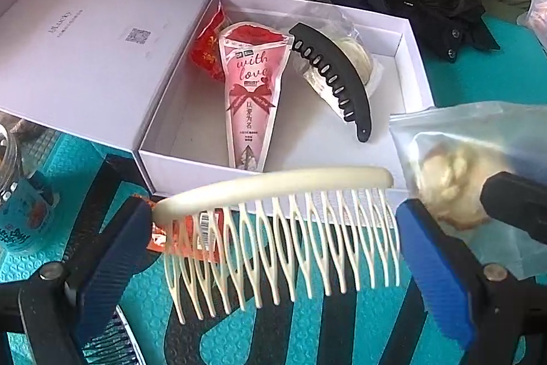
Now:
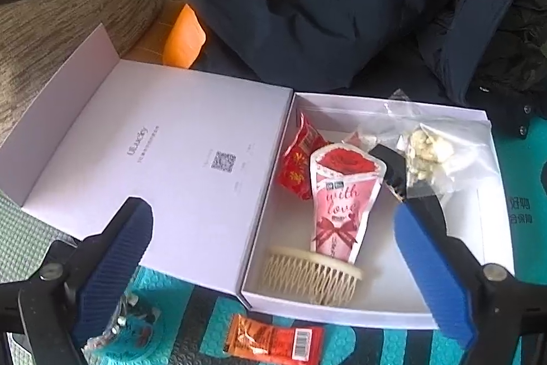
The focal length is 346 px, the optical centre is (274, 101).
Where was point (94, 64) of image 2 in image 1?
out of view
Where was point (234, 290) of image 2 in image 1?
[132, 149]
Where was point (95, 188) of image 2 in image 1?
[12, 60]
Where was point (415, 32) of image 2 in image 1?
out of view
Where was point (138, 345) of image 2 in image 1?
[31, 224]
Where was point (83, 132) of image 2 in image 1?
[11, 18]
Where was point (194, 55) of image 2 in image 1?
out of view
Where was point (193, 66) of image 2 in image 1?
out of view
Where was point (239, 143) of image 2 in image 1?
[155, 22]
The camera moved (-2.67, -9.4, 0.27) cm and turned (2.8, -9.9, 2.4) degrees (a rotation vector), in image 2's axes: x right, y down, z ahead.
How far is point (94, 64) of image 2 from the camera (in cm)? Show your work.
Match in image 1: out of view, so can't triangulate
Estimated depth ≈ 36.0 cm
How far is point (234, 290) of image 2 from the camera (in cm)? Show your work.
Match in image 1: (132, 149)
Lens distortion: too large to triangulate
Estimated depth ≈ 22.6 cm
